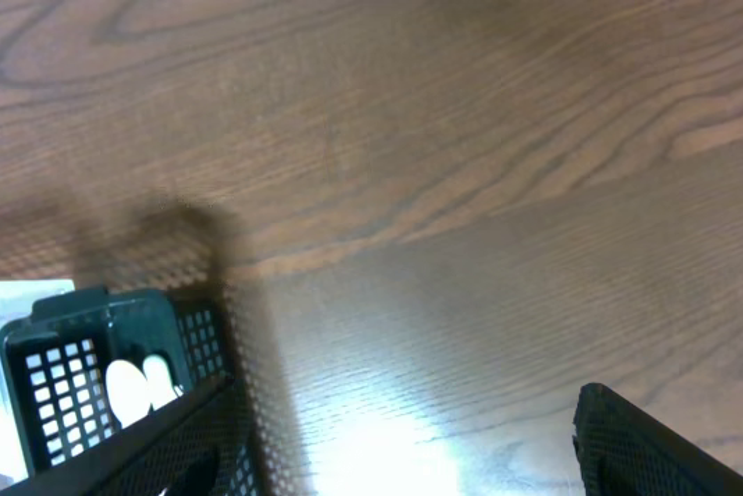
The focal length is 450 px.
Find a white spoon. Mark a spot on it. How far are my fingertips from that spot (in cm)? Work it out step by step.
Where the fingertips would meet: pixel (406, 415), depth ~ 9.5 cm
White spoon: pixel (125, 381), depth ~ 36.6 cm
Ahead = object depth - fingertip depth = 36.6 - 9.5 = 27.1 cm
Right of the fingertips ~ -23.0 cm
Down from the fingertips ~ 7.3 cm
Straight-line distance = sqrt(ahead**2 + right**2 + down**2) = sqrt(27.1**2 + (-23.0)**2 + 7.3**2) = 36.3 cm
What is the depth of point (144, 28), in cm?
38.1
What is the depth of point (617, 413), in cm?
7.8
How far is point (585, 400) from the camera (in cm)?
9.1
